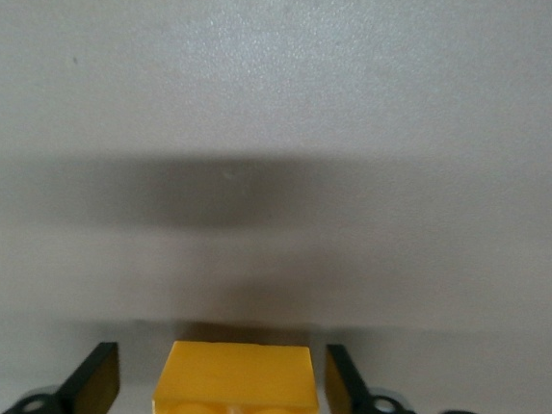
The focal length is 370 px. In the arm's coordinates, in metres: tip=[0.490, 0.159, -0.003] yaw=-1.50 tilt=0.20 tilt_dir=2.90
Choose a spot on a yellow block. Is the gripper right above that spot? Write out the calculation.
Yellow block: at (221, 391)
Spot straight below the gripper: (223, 354)
Error right in the picture ≈ 0.002 m
Error up in the picture ≈ 0.002 m
Picture right, in the arm's axes = (cos(yaw), sin(yaw)) = (cos(-1.50), sin(-1.50)) = (0.071, -0.997)
Picture up, in the arm's axes = (-sin(yaw), cos(yaw)) = (0.997, 0.071)
Move = error right * picture right + error up * picture up = 0.002 * (0.071, -0.997) + 0.002 * (0.997, 0.071) = (0.002, -0.002) m
New position = tip + move = (0.490, 0.159) + (0.002, -0.002) = (0.492, 0.157) m
Distance to move = sqrt(0.002^2 + (-0.002)^2) = 0.003 m
Lined up (within 0.02 m)? 0.003 < 0.02, so yes
